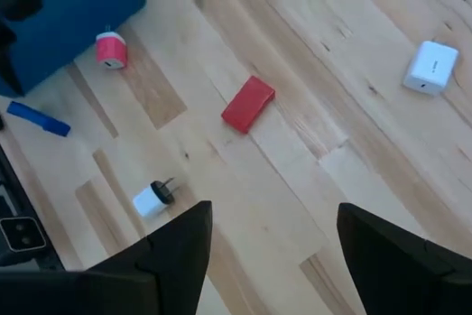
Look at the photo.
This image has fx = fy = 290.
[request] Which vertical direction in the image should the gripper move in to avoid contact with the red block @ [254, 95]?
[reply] down
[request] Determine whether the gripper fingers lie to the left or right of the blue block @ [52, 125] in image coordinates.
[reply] right
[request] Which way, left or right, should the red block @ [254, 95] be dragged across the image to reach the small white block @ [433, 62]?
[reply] right
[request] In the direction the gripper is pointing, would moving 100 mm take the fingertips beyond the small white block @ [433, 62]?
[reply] no
